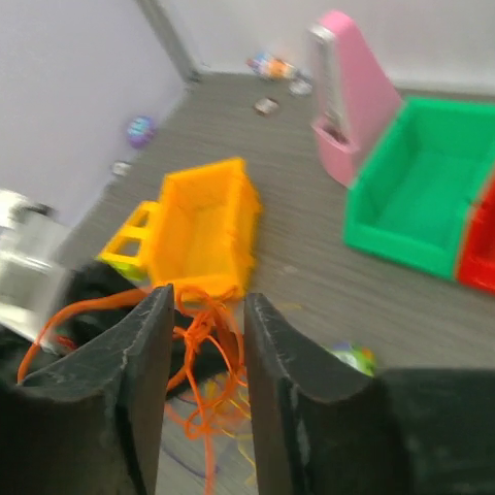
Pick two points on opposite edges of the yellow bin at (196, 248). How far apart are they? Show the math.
Physical span ≈ 14.1 cm
Edge pixels: (150, 217), (254, 230)
Span in pixels = √((254 - 150)² + (230 - 217)²) = 105 px
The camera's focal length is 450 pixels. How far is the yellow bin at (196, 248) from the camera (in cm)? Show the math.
Distance from the camera = focal length · physical span / span in pixels = 450 · 14.1 / 105 = 60.4 cm
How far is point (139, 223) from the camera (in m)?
0.725
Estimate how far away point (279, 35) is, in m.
0.734
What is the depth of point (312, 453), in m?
0.055
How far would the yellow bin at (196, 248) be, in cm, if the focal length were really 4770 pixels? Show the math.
Distance from the camera = focal length · physical span / span in pixels = 4770 · 14.1 / 105 = 640.5 cm
